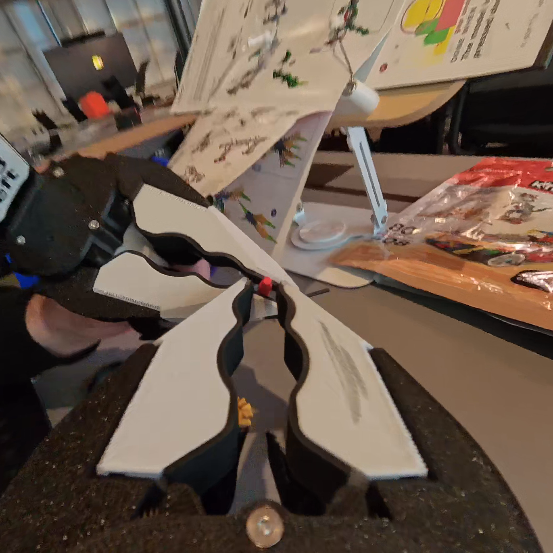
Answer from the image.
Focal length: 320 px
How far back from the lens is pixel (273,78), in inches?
13.3
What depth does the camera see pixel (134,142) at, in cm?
87.3
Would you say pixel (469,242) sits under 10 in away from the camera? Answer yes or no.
No.
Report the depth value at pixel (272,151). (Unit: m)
0.323
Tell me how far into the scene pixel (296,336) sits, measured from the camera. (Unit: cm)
10.0
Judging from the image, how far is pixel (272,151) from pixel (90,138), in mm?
838
